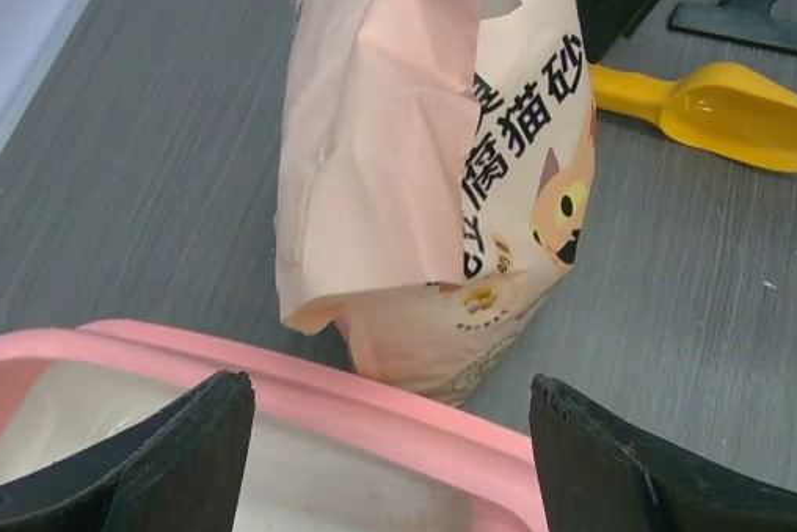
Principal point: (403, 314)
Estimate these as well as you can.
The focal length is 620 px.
> Locate the handle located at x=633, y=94 in 3D relative to the camera. Output x, y, z in millimeters, where the axes are x forward, y right, z up.
[426, 160, 152]
